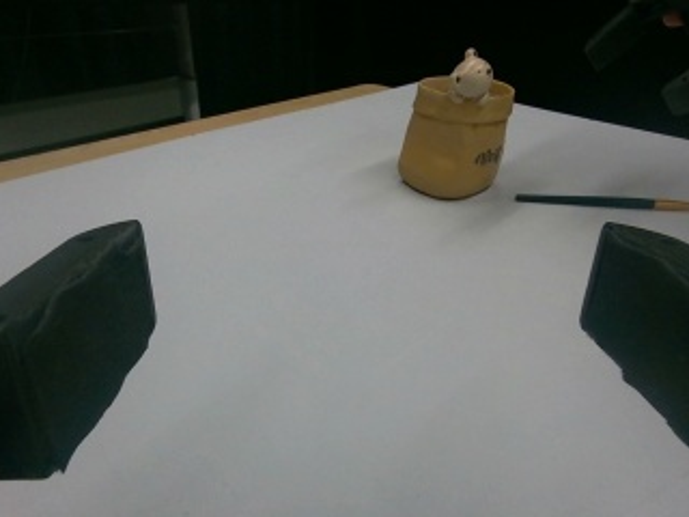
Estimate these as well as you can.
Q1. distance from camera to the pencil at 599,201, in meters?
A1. The depth is 0.378 meters.

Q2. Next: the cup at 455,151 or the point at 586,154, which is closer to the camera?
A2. Should be the cup at 455,151.

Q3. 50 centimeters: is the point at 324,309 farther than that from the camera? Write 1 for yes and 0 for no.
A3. 0

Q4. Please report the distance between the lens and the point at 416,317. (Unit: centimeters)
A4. Close to 24.8 centimeters.

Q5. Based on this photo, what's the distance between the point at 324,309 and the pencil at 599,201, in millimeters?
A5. About 262 millimeters.

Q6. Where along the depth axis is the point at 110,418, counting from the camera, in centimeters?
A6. Roughly 18.4 centimeters from the viewpoint.

